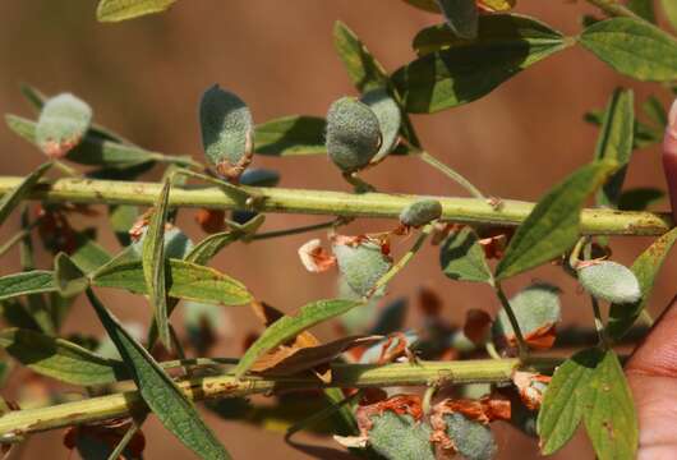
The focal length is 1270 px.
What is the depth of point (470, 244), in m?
0.143
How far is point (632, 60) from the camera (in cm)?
14.0
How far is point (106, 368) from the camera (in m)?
0.143
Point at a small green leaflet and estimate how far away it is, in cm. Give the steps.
Position in the image: (475, 64)
Endpoints: (403, 96), (553, 30)
Apparent size = √((553 − 403)² + (96 − 30)²) = 164 px
Real size ≈ 1.9 cm
Depth = focal length × real size ÷ apparent size = 1270 × 1.9 ÷ 164 = 14.7 cm
